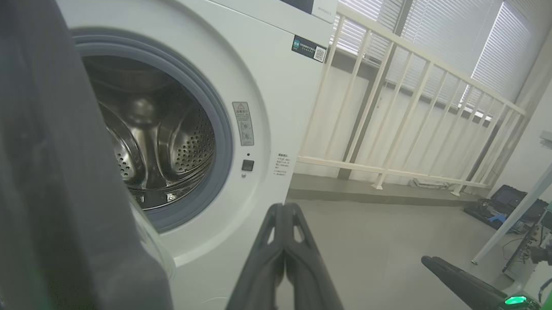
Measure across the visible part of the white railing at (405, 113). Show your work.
Real size ≈ 75.6 cm
Endpoints: (376, 174), (433, 56)
Apparent size = √((433 − 376)² + (174 − 56)²) = 131 px
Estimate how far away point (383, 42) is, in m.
1.355
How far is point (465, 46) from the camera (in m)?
1.649
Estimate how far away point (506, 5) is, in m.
1.628
